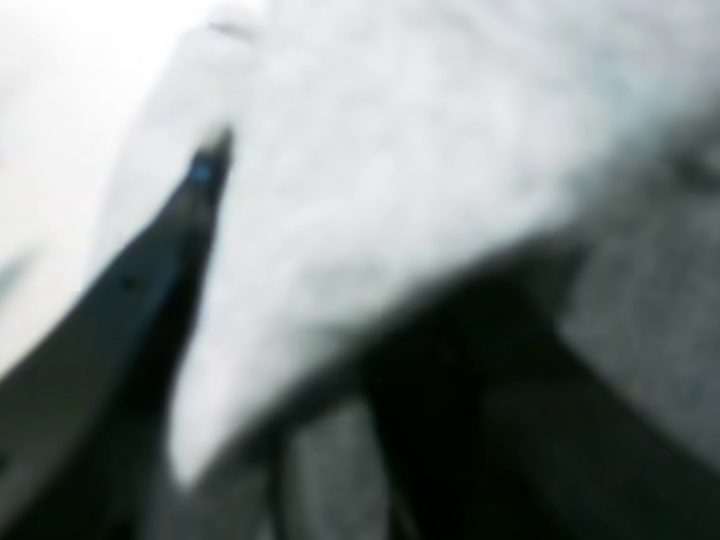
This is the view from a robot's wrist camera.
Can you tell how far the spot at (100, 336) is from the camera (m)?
around 0.073 m
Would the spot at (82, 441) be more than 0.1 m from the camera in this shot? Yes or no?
no
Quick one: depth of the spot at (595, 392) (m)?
around 0.071 m
